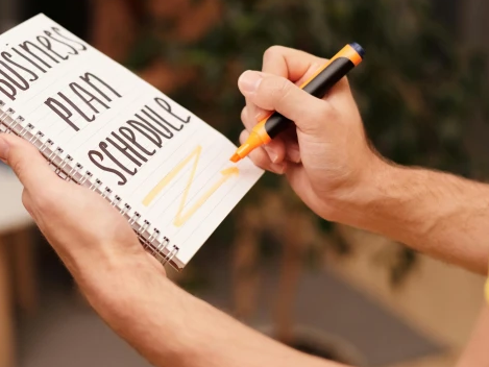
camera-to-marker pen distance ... 83.5 cm
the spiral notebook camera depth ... 80.9 cm
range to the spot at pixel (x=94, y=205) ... 76.8 cm
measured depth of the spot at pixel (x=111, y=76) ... 84.4 cm
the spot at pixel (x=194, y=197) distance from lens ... 81.5 cm
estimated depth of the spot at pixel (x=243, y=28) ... 117.3 cm
